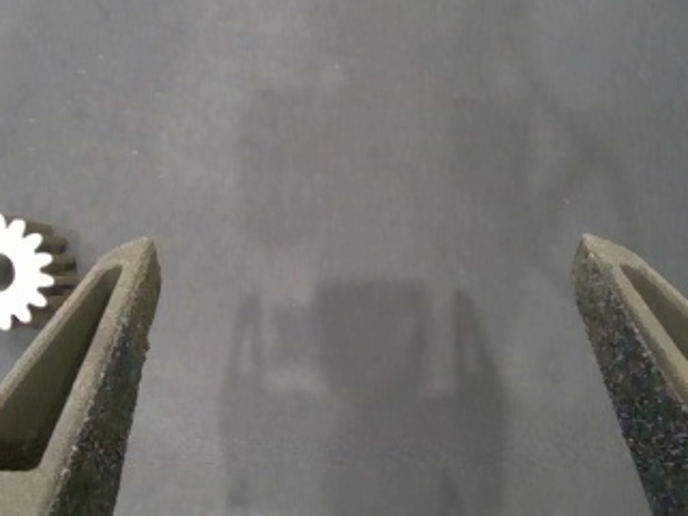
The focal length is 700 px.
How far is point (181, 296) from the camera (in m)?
0.274
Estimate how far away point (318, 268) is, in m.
0.271
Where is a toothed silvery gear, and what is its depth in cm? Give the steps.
Pixel: (7, 275)
Opposite edges: (8, 219), (8, 328)
Span in the image = 328 - 219 = 109 px
Actual span ≈ 4.0 cm
Depth = focal length · actual span / span in the image = 700 · 4.0 / 109 = 25.7 cm
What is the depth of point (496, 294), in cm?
26.9
